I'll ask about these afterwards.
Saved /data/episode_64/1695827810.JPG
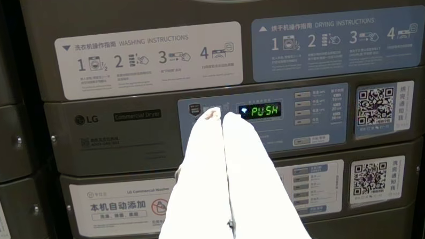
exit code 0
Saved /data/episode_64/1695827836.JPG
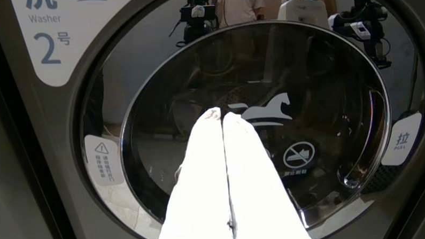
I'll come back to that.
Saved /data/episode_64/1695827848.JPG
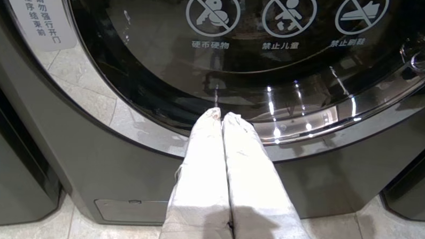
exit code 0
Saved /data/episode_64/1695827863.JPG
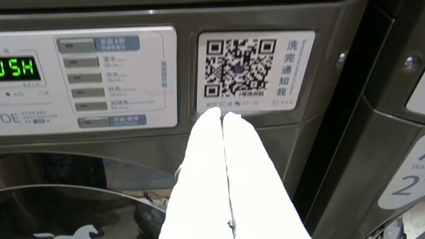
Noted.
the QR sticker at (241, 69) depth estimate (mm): 319
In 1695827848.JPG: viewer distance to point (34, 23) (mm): 326
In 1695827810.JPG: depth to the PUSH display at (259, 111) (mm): 573
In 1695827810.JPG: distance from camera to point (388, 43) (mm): 581
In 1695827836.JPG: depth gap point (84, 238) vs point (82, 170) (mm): 111
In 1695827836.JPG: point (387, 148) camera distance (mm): 571
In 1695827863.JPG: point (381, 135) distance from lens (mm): 413
